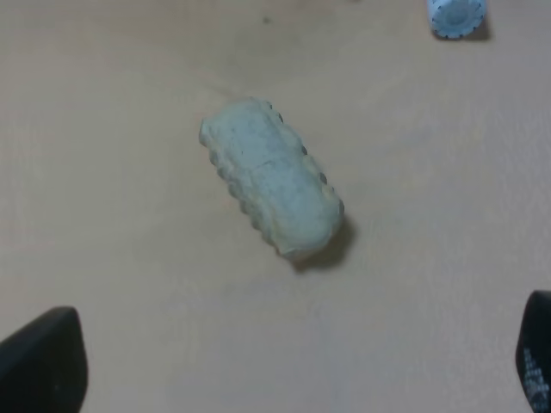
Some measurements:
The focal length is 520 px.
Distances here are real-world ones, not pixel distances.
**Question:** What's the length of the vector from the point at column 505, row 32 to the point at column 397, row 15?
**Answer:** about 108 mm

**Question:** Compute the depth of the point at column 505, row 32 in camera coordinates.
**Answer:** about 529 mm

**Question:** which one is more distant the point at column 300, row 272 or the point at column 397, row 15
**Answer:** the point at column 397, row 15

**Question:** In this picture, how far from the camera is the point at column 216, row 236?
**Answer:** about 440 mm

